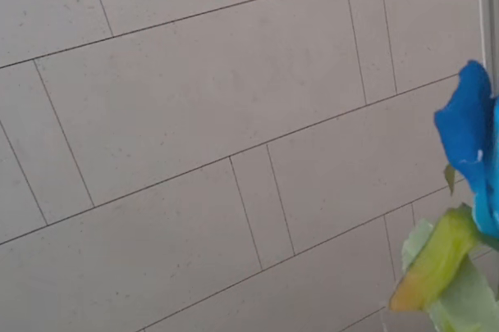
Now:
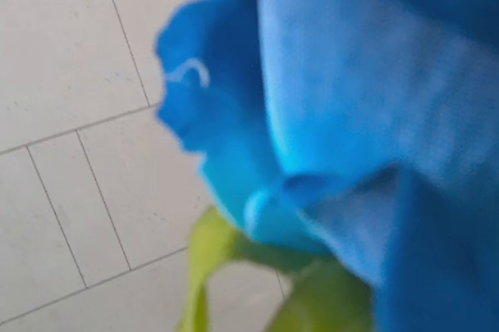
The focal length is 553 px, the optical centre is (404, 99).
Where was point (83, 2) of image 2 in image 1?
out of view
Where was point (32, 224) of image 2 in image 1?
out of view
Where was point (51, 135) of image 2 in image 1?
[6, 64]
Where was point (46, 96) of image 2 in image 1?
out of view
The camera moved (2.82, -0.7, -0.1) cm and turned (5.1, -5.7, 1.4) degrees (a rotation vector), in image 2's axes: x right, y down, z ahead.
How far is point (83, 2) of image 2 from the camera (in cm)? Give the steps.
Match in image 1: out of view, so can't triangulate
Depth ≈ 44.8 cm
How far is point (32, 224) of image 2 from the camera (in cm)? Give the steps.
Match in image 1: out of view, so can't triangulate
Depth ≈ 46.5 cm
